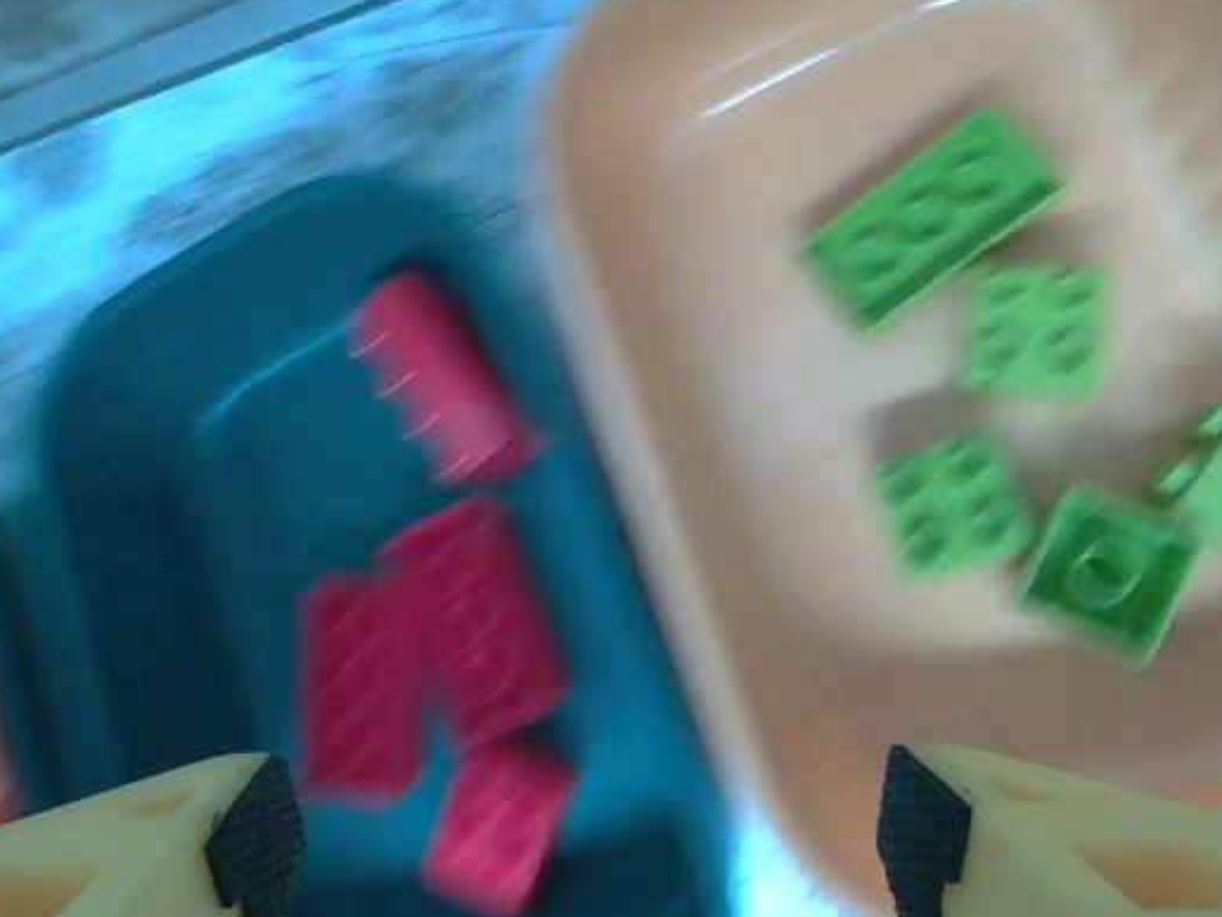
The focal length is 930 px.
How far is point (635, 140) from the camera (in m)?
0.268
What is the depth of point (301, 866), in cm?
30.3
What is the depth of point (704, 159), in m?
0.279
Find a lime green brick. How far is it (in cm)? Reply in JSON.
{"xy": [981, 181], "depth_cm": 24.5}
